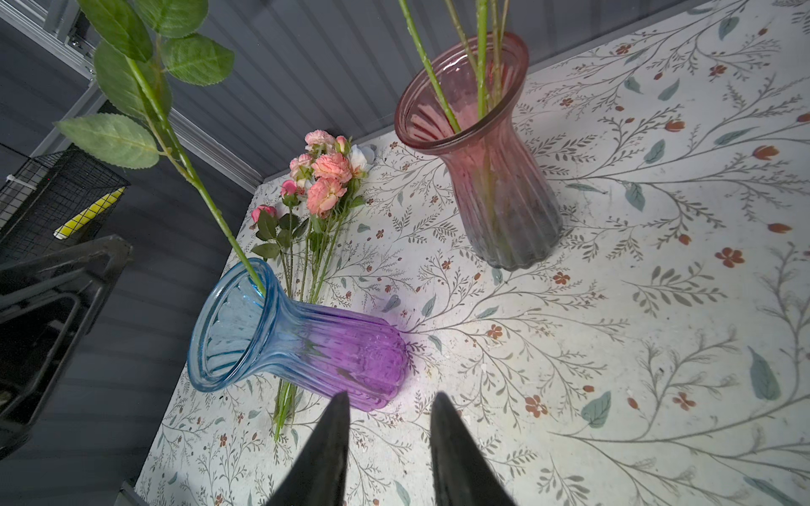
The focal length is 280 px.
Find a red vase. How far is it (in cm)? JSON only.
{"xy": [504, 197], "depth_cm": 24.7}
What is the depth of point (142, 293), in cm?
65.5
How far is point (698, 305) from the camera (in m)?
0.244
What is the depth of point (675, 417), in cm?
22.5
